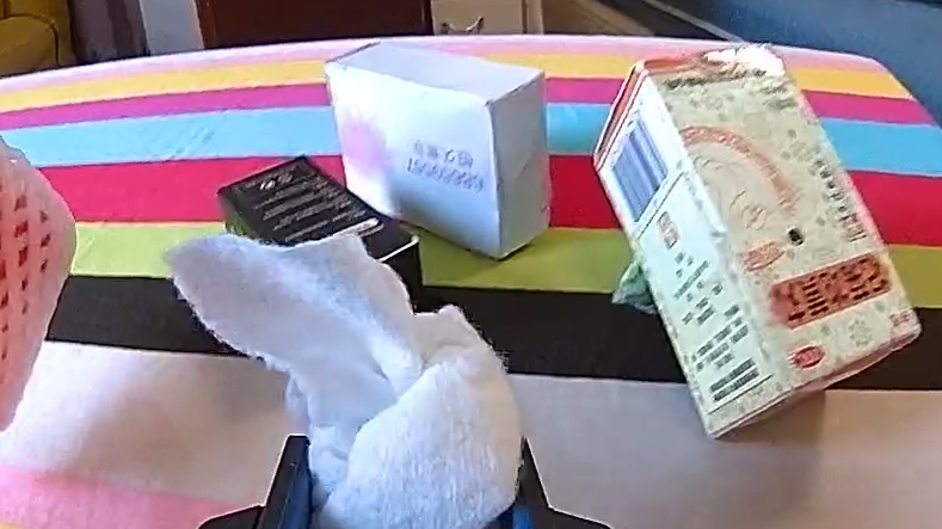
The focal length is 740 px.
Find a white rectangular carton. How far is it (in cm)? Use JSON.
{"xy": [443, 142], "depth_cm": 27.2}
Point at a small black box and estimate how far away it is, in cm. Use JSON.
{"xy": [312, 202], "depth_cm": 25.9}
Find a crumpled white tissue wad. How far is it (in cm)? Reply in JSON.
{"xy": [389, 401], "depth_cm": 11.0}
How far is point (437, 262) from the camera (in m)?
0.291
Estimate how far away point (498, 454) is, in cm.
10.4
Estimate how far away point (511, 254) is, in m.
0.290
